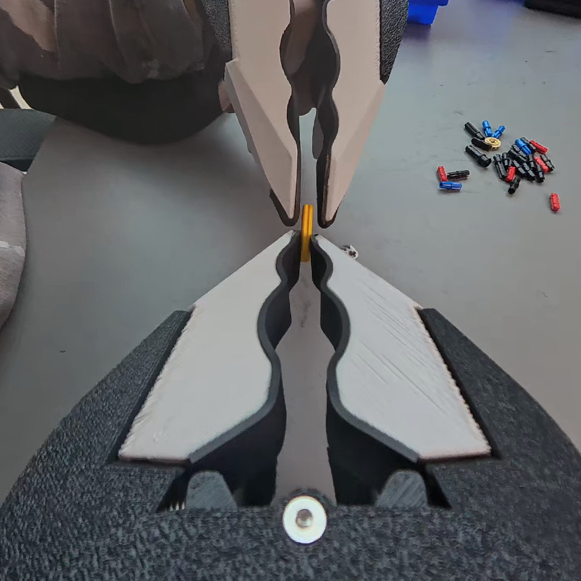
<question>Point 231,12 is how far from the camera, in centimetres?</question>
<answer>14.3</answer>
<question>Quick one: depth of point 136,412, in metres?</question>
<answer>0.073</answer>
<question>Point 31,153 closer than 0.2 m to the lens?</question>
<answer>no</answer>
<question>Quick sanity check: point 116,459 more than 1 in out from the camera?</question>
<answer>yes</answer>
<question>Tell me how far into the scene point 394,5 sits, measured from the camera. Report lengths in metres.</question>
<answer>0.159</answer>
